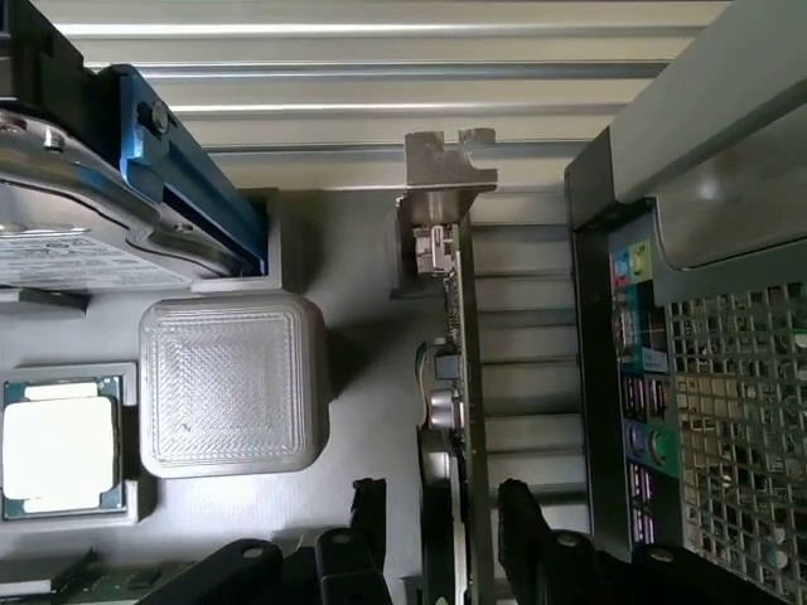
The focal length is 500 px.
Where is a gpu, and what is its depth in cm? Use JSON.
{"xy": [462, 378], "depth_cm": 14.2}
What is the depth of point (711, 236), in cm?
14.8
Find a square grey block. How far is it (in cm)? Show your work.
Location: (226, 386)
Edges: (139, 389), (327, 379)
Apparent size = √((327 - 139)² + (389 - 379)²) = 188 px
Physical size ≈ 2.9 cm
Distance = focal length · physical size / apparent size = 500 · 2.9 / 188 = 7.7 cm
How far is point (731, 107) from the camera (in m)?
0.12
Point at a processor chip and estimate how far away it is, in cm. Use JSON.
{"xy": [57, 446], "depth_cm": 19.4}
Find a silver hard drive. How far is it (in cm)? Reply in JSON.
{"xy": [75, 235], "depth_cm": 11.8}
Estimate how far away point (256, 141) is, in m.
0.23
